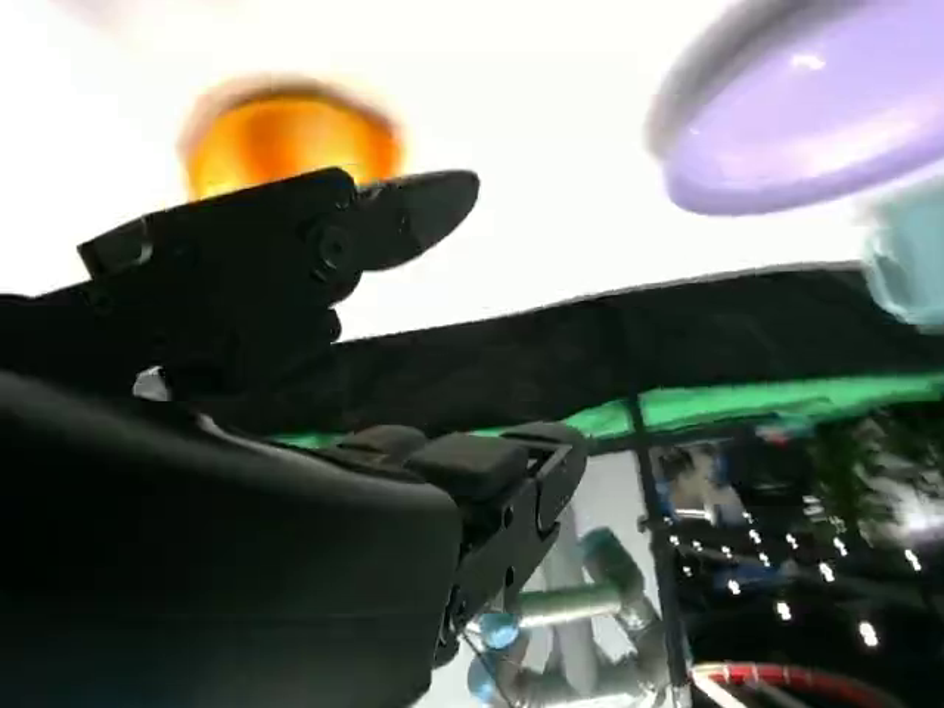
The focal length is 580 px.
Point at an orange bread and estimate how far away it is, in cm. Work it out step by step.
Position in the image: (289, 136)
Opposite edges: (188, 150), (393, 132)
Span in pixels = √((393 − 188)² + (150 − 132)²) = 206 px
Physical span ≈ 9.5 cm
Distance from the camera = focal length × physical span / span in pixels = 580 × 9.5 / 206 = 26.7 cm
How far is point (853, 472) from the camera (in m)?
3.588
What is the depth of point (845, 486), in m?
3.579
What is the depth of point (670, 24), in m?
0.233
